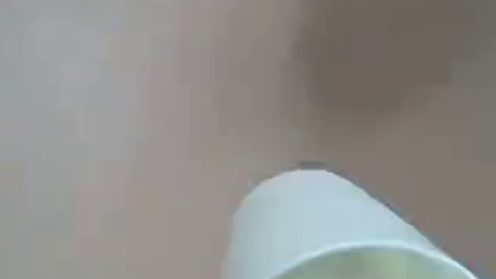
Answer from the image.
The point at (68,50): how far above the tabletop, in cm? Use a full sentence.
Measured up from the tabletop, the point at (68,50) is at 0.0 centimetres.

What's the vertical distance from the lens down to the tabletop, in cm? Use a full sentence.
The lens's height over the tabletop is 30.2 centimetres.

